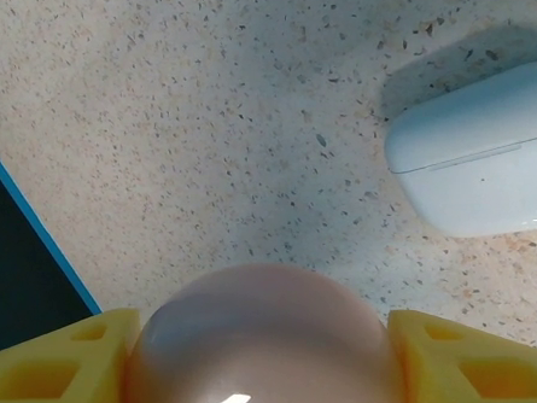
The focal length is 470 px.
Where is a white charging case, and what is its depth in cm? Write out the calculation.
Pixel: (521, 150)
Opposite edges: (481, 82), (536, 229)
Apparent span = √((536 − 481)² + (229 − 82)²) = 157 px
True span ≈ 4.2 cm
Distance = focal length × true span ÷ apparent span = 470 × 4.2 ÷ 157 = 12.6 cm
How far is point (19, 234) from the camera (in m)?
0.541
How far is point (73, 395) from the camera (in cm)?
6.2
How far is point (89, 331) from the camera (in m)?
0.081
